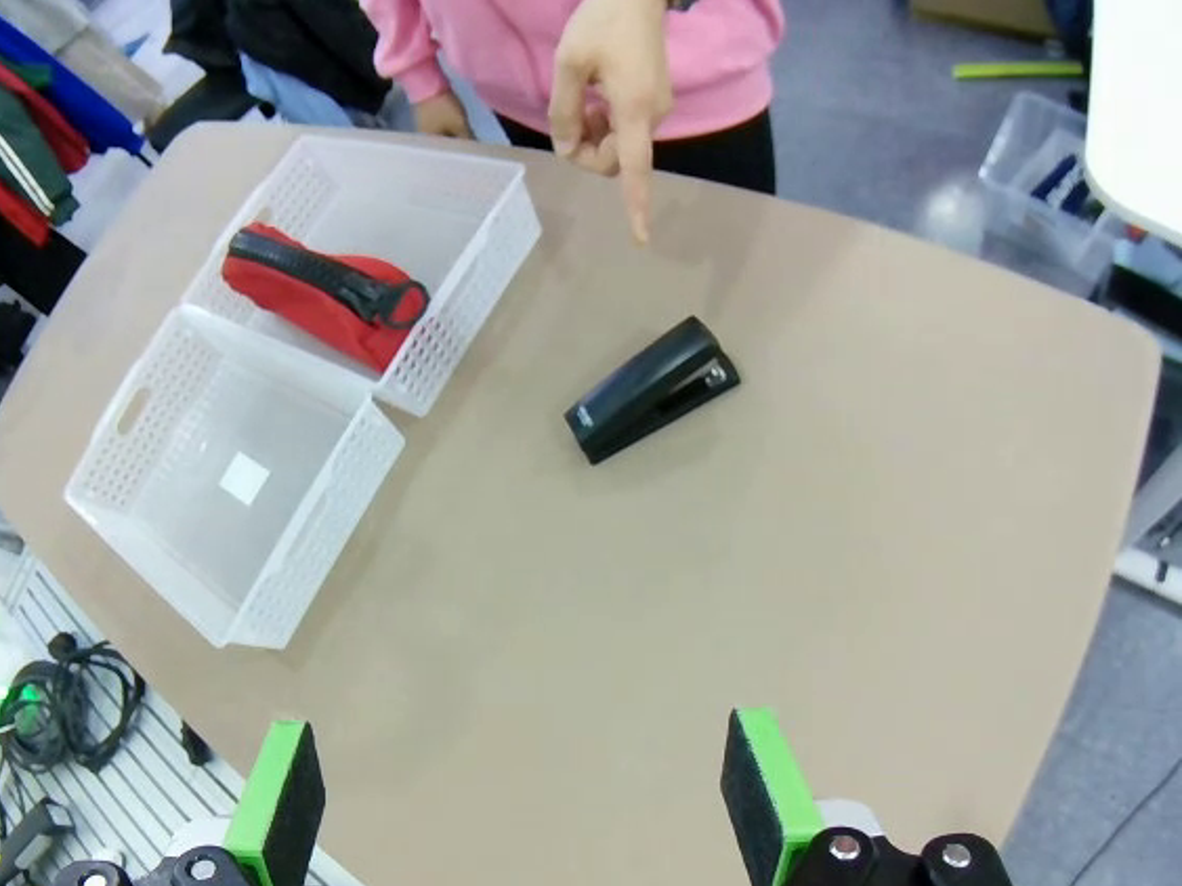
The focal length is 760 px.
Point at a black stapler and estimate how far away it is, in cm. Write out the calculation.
Pixel: (685, 370)
Opposite edges: (571, 430), (720, 347)
Size in the image = √((720 − 571)² + (430 − 347)²) = 171 px
Real size ≈ 11.2 cm
Depth = focal length × real size ÷ size in the image = 760 × 11.2 ÷ 171 = 49.8 cm
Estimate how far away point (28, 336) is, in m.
2.84
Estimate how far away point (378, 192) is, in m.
0.70
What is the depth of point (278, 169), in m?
0.68
